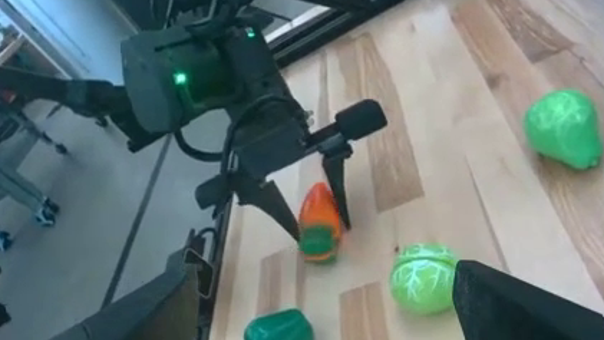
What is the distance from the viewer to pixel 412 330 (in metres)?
0.332

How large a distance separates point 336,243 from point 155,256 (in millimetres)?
1948

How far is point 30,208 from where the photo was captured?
317.5 cm

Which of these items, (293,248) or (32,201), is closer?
(293,248)

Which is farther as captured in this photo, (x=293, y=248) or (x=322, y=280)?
(x=293, y=248)

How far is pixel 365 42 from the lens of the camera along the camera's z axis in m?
0.686

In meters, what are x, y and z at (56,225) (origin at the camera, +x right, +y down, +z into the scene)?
(-1.705, 0.389, 3.144)

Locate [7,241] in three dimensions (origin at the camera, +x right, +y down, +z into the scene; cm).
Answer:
(-217.1, 52.9, 330.9)

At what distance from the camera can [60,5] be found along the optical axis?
384.2 centimetres

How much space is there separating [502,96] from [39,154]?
14.184 ft

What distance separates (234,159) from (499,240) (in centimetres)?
23.1

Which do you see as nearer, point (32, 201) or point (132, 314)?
point (132, 314)

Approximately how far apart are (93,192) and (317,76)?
291.2 centimetres

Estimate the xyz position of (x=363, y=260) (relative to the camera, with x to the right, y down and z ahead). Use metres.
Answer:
(0.053, 0.078, 0.401)

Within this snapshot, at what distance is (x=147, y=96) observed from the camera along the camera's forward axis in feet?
1.188

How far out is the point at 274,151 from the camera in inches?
15.44

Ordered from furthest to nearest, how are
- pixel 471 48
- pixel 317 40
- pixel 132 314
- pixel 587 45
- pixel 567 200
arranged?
pixel 317 40 → pixel 471 48 → pixel 587 45 → pixel 567 200 → pixel 132 314

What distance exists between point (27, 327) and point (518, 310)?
284.5 cm

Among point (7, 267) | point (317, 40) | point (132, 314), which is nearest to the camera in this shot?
point (132, 314)

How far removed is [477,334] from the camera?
0.311 ft

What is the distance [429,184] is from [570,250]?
13.4 cm

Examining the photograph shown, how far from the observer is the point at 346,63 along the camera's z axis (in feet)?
2.210

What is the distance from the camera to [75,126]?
14.878 feet
